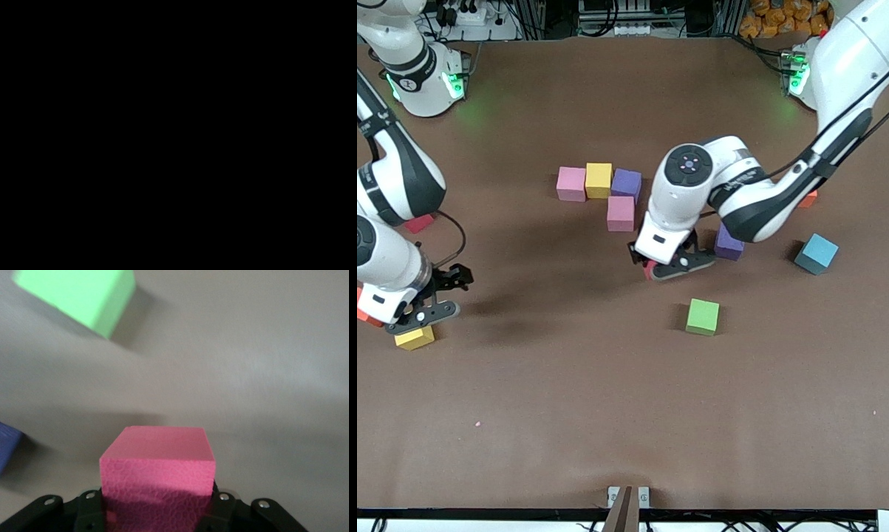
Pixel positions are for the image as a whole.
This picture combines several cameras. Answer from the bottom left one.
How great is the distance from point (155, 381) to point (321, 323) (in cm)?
19.4

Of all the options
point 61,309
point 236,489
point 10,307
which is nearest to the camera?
point 61,309

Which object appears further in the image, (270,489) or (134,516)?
(270,489)

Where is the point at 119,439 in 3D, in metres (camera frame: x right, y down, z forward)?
(-0.036, 0.023, 0.132)

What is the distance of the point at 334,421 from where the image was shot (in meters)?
0.251

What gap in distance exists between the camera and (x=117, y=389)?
0.223 metres

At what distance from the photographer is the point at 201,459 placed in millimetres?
109

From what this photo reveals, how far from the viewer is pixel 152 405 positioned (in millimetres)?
228

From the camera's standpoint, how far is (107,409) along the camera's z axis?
22.5cm

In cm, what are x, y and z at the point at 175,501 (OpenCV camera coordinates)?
(0.0, 5.2, 11.1)

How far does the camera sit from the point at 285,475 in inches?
10.09

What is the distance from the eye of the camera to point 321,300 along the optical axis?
8.98 inches

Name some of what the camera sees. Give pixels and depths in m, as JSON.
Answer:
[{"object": "red block", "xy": [157, 474], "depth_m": 0.107}]

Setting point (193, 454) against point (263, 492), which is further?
point (263, 492)

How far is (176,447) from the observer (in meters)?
0.123

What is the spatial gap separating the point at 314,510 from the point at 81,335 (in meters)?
0.344

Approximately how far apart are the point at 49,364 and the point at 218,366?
0.572ft

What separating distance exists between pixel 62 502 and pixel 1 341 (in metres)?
0.185
